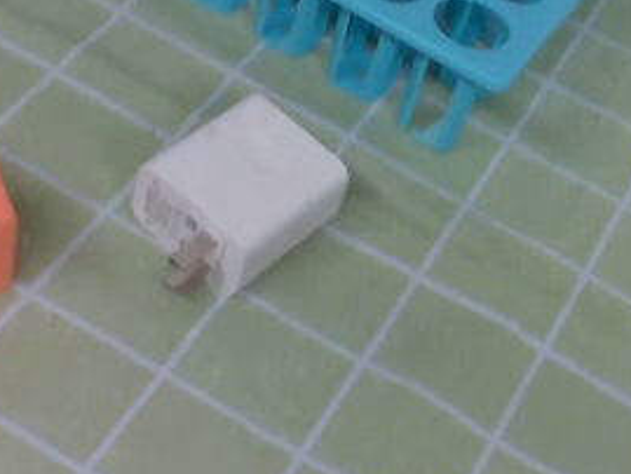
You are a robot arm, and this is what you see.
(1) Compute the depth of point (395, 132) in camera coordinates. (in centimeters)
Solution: Around 50.0 centimeters
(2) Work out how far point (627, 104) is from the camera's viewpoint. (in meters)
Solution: Around 0.535 meters
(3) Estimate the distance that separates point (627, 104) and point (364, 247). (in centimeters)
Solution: Around 13.5 centimeters
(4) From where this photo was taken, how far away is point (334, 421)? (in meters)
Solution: Around 0.426 meters
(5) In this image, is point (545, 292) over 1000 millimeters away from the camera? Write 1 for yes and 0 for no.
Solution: 0
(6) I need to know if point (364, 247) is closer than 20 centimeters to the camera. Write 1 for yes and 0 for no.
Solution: 0
